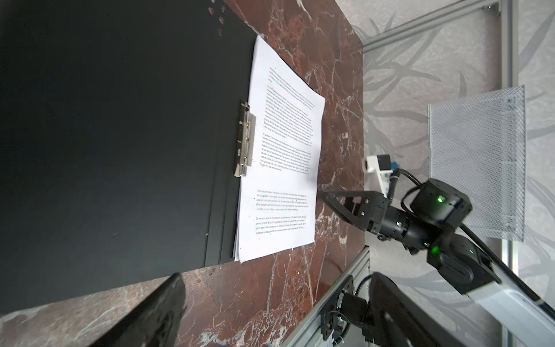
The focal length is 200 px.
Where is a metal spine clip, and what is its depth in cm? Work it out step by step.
Location: (247, 119)
Endpoints: (241, 176), (248, 105)
Span in the image = sqrt((248 - 241)^2 + (176 - 105)^2) = 71 px
True span: about 9.5 cm
Distance from the camera = focal length * true span / span in the image = 200 * 9.5 / 71 = 26.8 cm
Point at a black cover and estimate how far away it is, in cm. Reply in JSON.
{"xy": [124, 77], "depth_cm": 16.9}
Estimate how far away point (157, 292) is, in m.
0.079
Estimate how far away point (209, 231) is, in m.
0.230
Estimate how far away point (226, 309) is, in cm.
25.0
